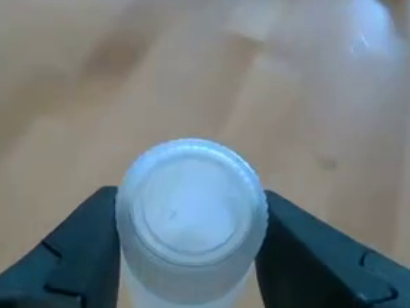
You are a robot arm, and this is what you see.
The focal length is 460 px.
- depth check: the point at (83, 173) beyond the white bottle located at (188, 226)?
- yes
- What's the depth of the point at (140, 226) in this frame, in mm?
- Depth: 91 millimetres.
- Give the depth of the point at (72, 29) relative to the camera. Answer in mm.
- The depth is 440 millimetres.
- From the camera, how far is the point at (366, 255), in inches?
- About 3.1 inches.
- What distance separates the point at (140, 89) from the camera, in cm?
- Somewhere near 40.1 centimetres.
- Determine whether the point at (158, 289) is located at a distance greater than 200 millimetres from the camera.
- no
